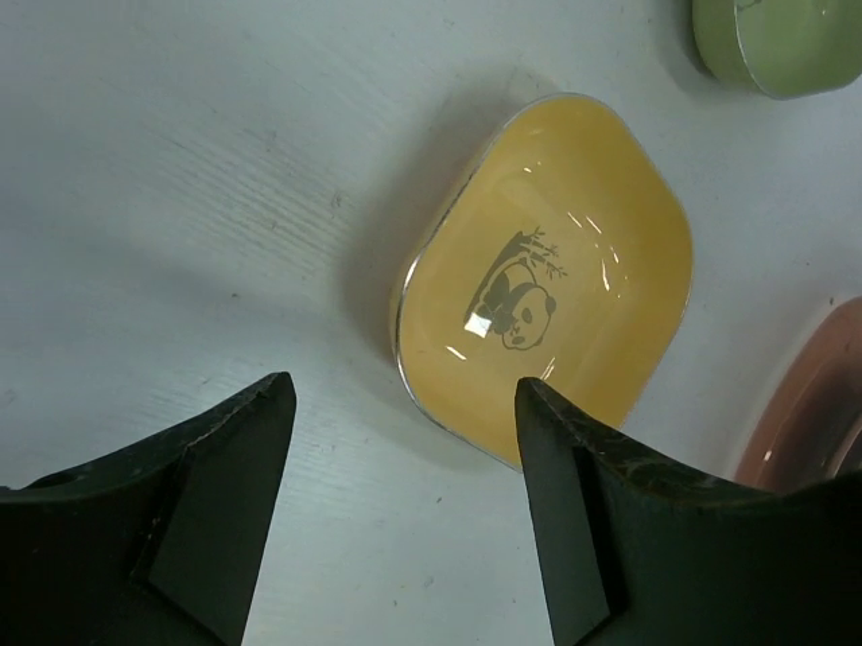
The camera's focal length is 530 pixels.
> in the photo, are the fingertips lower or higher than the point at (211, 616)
higher
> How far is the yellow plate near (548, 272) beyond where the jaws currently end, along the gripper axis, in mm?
102
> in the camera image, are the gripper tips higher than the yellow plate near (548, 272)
no
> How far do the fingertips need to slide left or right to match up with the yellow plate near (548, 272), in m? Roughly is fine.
right: 0.07
